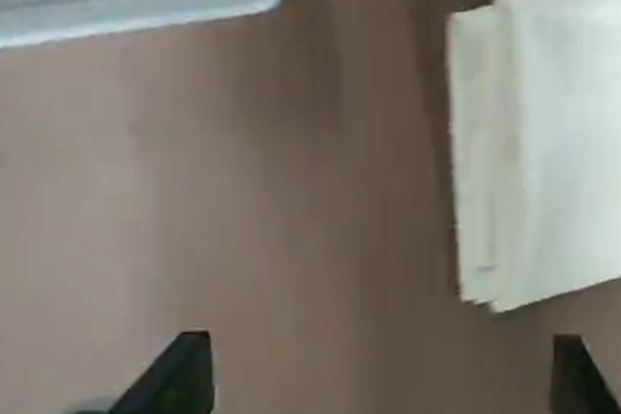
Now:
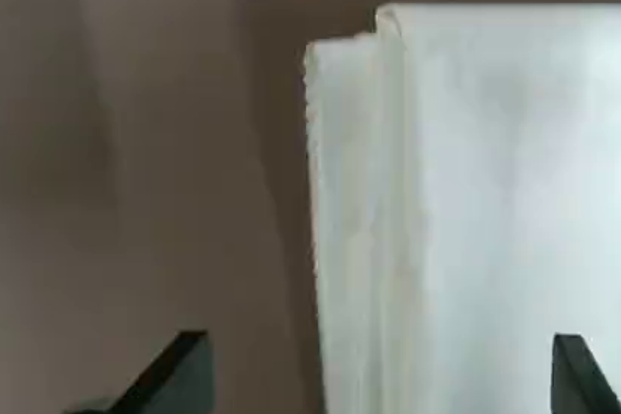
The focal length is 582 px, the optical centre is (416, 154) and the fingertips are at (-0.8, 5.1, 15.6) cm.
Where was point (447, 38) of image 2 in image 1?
[537, 7]
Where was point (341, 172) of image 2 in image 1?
[470, 91]
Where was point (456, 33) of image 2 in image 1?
[543, 4]
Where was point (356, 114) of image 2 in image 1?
[479, 55]
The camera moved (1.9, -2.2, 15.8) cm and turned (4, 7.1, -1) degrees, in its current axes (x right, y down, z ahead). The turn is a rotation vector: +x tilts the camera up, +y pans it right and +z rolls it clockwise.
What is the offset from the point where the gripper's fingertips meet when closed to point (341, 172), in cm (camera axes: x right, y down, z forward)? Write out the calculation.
Same point in image 1: (470, 91)
Lens distortion: small
Without the rotation = (470, 91) rotated by (-4, -7.1, 1) degrees = (398, 132)
Disparity in x = 398 - 341 = 57 px
Pixels from centre = 398 - 416 = -18 px
Depth = (focal length * move right - pixels from centre * move ahead) / disparity = (582 * 1.9 - (-18) * 15.8) / 57 = (1105.8 - (-284.4)) / 57 = 1390.2 / 57 = 24.4 cm
Right of the camera = (x - centre x) * depth / focal length = (341 - 416) * 24.4 / 582 = -3.1 cm
Down from the camera = (y - centre y) * depth / focal length = (172 - 154) * 24.4 / 582 = 0.8 cm
From the fingertips = (right, down, depth) - fingertips = (-3.1, 0.8, 24.4) - (-0.8, 5.1, 15.6) = (-2.3, -4.3, 8.8) cm
If I closed now, would that point be between the fingertips? no
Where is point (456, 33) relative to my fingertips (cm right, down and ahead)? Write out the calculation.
Same point in image 1: (543, 4)
Lens distortion: small, but there's too little parallax to triangulate reliably
Depth by eye ≈ 24.6 cm
Right of the camera = (x - centre x) * depth / focal length = (456 - 416) * 24.6 / 582 = 1.7 cm
Down from the camera = (y - centre y) * depth / focal length = (33 - 154) * 24.6 / 582 = -5.1 cm
From the fingertips = (right, down, depth) - fingertips = (1.7, -5.1, 24.6) - (-0.8, 5.1, 15.6) = (2.5, -10.2, 9.0) cm
If I closed now, would that point be between the fingertips? no
